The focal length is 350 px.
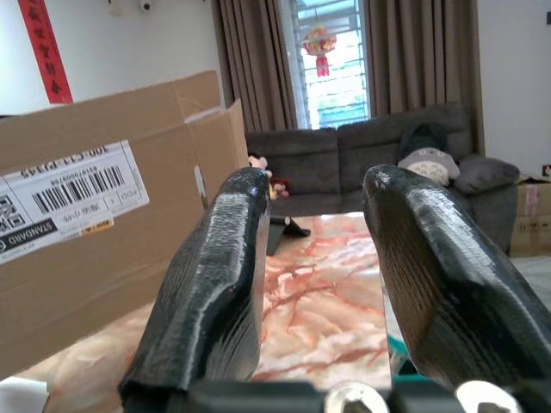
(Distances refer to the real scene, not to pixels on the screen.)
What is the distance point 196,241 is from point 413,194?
0.042 metres

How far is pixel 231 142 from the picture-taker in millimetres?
269

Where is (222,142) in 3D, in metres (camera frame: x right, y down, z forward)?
(-0.037, -0.045, 0.264)

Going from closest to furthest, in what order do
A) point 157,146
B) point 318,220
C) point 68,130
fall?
point 68,130 < point 157,146 < point 318,220

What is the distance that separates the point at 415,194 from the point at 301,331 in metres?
0.361

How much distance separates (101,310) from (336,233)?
0.510 m

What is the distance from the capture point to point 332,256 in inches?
23.19

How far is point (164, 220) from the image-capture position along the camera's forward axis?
262mm

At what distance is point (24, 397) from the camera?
35.4 centimetres

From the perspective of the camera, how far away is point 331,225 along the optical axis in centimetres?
75.4

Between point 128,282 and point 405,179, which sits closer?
point 405,179

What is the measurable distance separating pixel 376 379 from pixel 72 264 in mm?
267

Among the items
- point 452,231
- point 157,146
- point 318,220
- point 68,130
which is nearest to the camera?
point 452,231

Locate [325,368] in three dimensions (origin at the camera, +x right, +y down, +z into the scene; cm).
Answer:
(5.1, 15.9, 33.4)

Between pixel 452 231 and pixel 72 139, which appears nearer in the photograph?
pixel 452 231

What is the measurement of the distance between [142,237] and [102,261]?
1.25 inches

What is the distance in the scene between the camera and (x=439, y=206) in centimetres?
6.5

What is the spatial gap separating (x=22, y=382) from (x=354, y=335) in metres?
0.358

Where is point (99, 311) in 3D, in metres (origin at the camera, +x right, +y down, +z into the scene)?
(-0.128, 0.081, 0.260)

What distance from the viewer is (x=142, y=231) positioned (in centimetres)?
25.6

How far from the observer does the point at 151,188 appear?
249 mm

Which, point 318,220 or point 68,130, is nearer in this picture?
point 68,130

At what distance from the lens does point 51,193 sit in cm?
21.7
